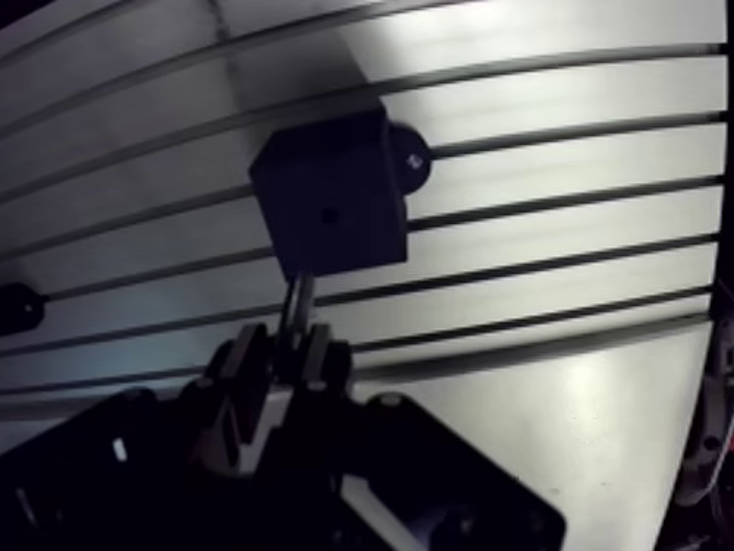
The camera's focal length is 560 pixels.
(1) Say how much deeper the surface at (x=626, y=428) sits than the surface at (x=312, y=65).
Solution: 6 inches
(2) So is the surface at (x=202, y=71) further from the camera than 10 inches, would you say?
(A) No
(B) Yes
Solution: (B)
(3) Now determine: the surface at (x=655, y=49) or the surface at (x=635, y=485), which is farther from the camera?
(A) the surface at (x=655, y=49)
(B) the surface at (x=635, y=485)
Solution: (B)
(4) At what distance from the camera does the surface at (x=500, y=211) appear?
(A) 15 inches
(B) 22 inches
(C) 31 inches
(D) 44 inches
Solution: (A)
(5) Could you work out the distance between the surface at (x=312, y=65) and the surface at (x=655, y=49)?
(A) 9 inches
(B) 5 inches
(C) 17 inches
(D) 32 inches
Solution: (A)
